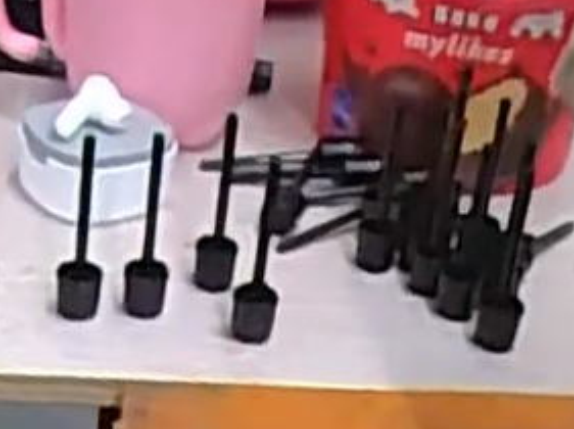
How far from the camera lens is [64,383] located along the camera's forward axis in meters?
0.439

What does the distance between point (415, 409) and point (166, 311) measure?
9.2 centimetres

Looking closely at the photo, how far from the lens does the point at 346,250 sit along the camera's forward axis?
0.525 meters

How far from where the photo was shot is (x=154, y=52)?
622 millimetres

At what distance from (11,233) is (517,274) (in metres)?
0.178

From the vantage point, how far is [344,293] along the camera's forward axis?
1.687ft

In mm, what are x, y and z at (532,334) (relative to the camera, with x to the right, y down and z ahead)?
(81, 40, 481)

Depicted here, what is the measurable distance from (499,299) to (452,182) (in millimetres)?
74

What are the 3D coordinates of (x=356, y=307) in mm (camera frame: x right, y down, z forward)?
(24, 33, 507)

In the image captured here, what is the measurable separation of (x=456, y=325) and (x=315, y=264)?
0.206 feet

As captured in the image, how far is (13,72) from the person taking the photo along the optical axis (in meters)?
0.630

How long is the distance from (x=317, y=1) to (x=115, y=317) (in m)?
0.281

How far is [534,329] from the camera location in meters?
0.483

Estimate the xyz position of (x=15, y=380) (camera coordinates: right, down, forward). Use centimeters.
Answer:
(-8.4, 5.1, 43.7)

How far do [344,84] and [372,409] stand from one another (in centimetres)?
18.8

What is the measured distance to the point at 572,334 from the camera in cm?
48.7

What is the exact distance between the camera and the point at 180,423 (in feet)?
1.369

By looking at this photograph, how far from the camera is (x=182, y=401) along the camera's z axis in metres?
0.429
